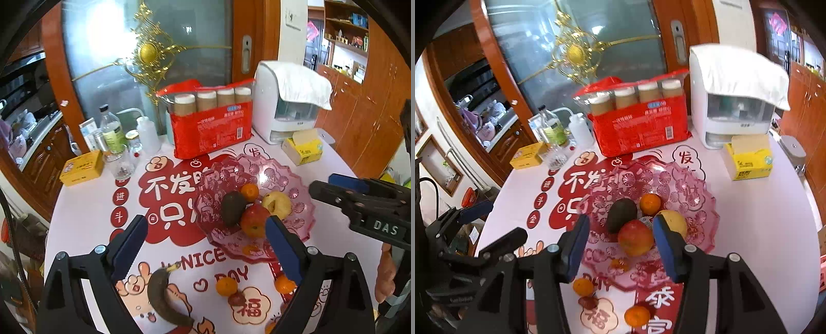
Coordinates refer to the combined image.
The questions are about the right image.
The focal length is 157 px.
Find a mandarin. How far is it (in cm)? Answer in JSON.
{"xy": [649, 204], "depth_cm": 31.5}
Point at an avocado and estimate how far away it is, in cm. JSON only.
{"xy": [621, 215], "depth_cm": 29.7}
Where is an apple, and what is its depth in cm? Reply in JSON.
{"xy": [636, 238], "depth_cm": 25.5}
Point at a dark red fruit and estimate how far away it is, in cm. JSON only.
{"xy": [588, 302], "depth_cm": 22.1}
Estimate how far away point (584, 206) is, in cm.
31.8
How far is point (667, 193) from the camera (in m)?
0.34
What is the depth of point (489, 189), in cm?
114.3
